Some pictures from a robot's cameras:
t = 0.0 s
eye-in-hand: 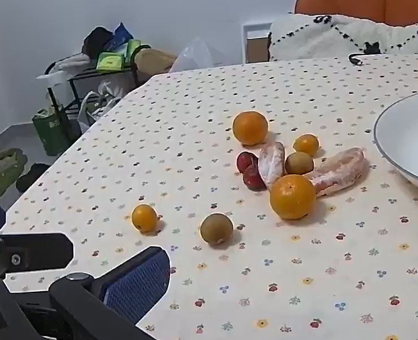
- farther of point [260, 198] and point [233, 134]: point [233, 134]
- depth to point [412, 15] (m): 0.938
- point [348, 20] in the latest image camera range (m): 0.975
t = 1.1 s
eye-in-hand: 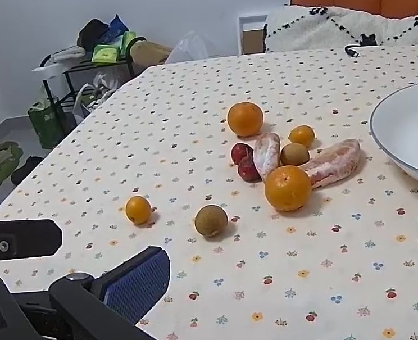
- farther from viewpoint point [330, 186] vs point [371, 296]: point [330, 186]
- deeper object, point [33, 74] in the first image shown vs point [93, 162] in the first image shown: point [33, 74] in the first image shown
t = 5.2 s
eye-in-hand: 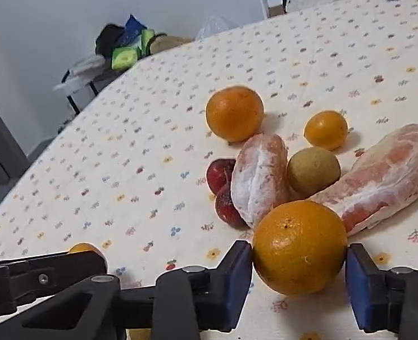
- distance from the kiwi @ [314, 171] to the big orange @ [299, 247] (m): 0.079
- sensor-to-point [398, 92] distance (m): 0.261
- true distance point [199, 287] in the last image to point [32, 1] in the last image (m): 2.437
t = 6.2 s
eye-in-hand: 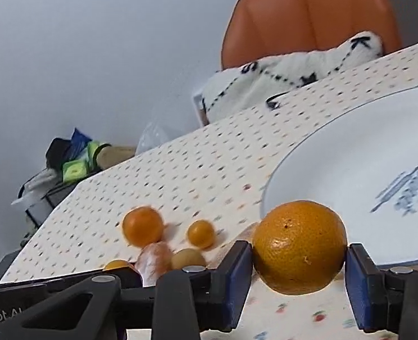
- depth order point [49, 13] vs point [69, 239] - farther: point [49, 13]
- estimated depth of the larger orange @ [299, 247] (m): 0.134
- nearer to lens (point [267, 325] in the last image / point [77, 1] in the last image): point [267, 325] in the last image
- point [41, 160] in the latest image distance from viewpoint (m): 2.274
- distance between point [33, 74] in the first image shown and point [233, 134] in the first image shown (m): 2.400
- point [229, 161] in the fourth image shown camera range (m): 0.485
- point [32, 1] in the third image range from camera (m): 2.098
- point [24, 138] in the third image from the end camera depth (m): 2.629
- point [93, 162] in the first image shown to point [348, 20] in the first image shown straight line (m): 0.754
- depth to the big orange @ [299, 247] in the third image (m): 0.137
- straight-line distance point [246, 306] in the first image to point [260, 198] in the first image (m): 0.128
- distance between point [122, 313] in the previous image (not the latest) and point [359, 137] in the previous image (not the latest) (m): 0.193
